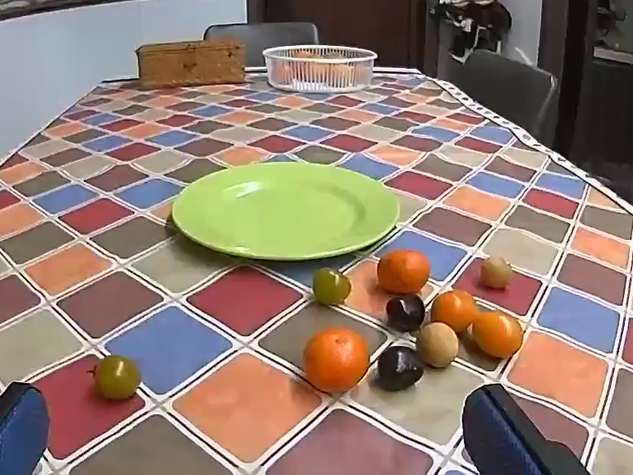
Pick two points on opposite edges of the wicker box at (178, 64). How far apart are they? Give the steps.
Physical size: about 25.1 cm
Edges: (138, 67), (244, 60)
Apparent size = sqrt((244 - 138)^2 + (67 - 60)^2) = 106 px
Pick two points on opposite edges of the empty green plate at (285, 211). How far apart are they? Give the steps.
Physical size: about 22.0 cm
Edges: (171, 211), (400, 211)
Apparent size = 400 - 171 = 229 px
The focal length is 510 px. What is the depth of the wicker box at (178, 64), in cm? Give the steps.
Distance from the camera = focal length * physical size / apparent size = 510 * 25.1 / 106 = 120.8 cm
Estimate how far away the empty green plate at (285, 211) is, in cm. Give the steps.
Distance from the camera = focal length * physical size / apparent size = 510 * 22.0 / 229 = 49.0 cm
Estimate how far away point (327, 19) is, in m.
2.46
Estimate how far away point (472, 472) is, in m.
0.23
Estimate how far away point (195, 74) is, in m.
1.14
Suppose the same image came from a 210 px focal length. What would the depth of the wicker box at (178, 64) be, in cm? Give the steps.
Distance from the camera = focal length * physical size / apparent size = 210 * 25.1 / 106 = 49.7 cm
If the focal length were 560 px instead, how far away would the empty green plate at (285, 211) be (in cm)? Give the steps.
Distance from the camera = focal length * physical size / apparent size = 560 * 22.0 / 229 = 53.8 cm
